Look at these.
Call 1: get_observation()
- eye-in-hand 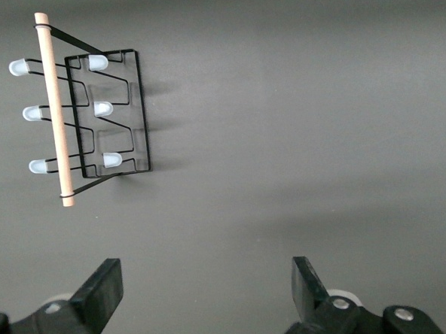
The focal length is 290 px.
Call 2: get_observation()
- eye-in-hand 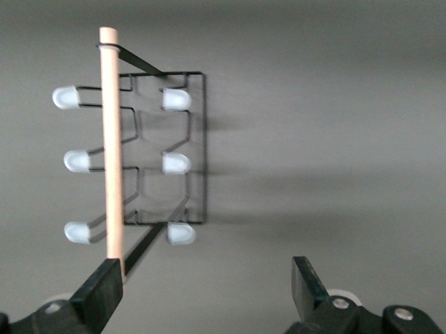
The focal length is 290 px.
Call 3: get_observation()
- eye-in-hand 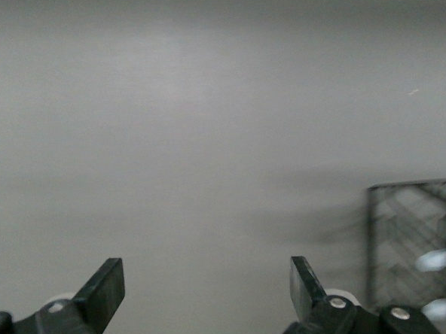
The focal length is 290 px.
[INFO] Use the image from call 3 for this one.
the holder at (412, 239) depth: 48 cm
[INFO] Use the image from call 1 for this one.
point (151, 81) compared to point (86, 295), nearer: Point (86, 295)
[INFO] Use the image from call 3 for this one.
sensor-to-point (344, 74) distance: 44 cm
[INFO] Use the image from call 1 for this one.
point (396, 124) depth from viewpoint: 54 cm
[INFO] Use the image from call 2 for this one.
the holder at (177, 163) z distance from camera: 29 cm
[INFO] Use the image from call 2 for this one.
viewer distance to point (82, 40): 43 cm
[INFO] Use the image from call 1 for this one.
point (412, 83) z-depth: 53 cm
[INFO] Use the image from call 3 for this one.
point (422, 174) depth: 46 cm
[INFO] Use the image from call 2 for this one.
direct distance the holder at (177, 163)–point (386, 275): 38 cm
